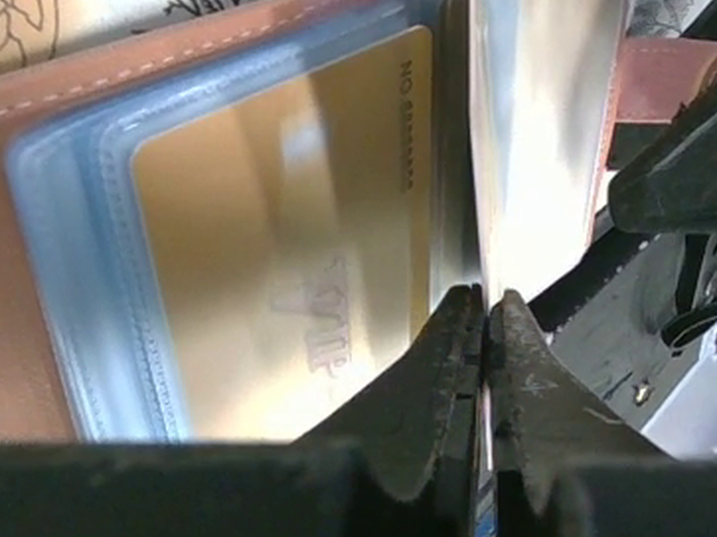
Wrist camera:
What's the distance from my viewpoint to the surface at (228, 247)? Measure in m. I'd estimate 0.128 metres.
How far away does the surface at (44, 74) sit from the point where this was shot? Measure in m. Close to 0.104 metres.
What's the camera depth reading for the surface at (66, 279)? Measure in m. 0.110 metres.
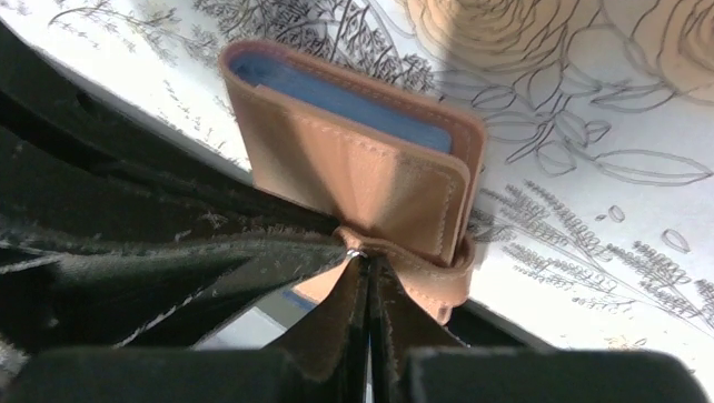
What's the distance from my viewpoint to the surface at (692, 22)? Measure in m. I'd estimate 0.074 metres.
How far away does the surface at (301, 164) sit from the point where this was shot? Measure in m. Close to 0.137 metres.
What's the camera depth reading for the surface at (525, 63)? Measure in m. 0.095 metres.
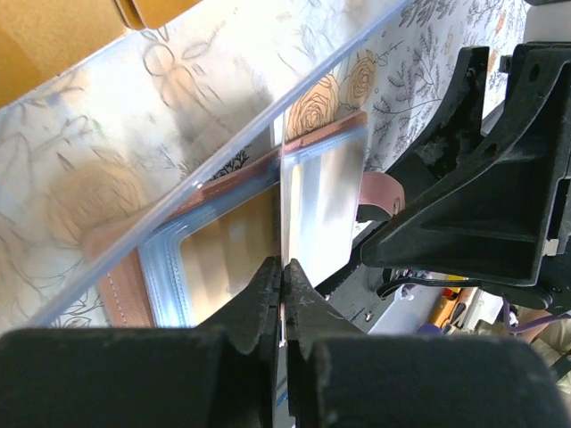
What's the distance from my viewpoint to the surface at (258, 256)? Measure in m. I'd estimate 0.184 metres.
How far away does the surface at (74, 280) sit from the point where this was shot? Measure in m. Close to 0.115 metres.
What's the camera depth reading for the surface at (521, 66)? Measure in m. 0.173 metres.
